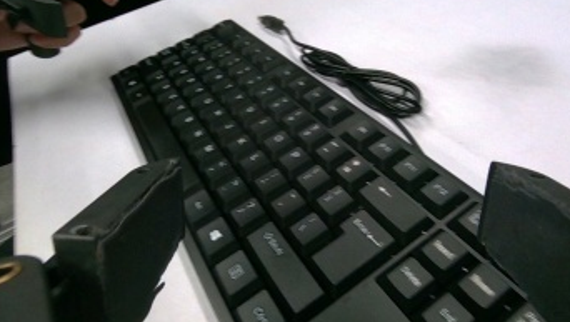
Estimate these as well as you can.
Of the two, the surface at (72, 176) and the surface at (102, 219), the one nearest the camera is the surface at (102, 219).
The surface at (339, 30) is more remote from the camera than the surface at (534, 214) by 26.4 centimeters.
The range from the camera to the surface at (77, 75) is 38.2 centimeters.
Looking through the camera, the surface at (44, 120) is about 33.0 centimeters away.
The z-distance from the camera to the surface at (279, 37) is 35.3 centimeters.
